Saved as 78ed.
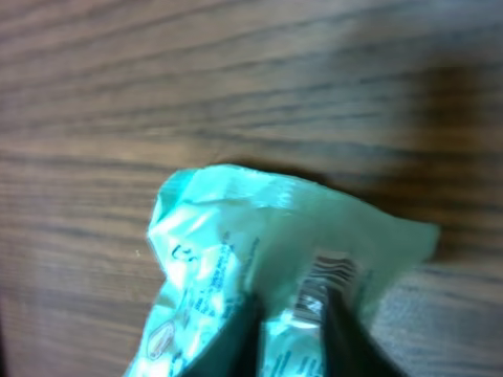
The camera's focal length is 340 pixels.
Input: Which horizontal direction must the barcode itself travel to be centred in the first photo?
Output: left
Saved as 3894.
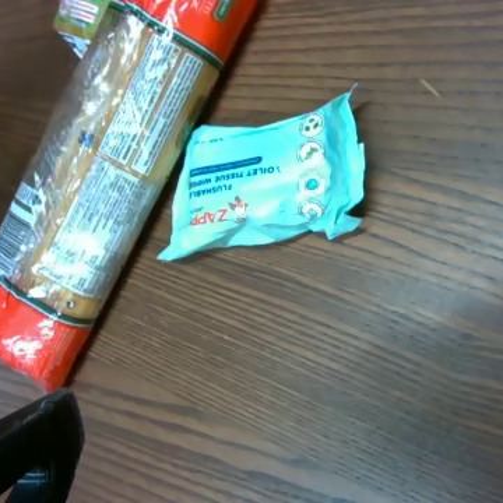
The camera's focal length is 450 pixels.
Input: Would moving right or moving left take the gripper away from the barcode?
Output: right
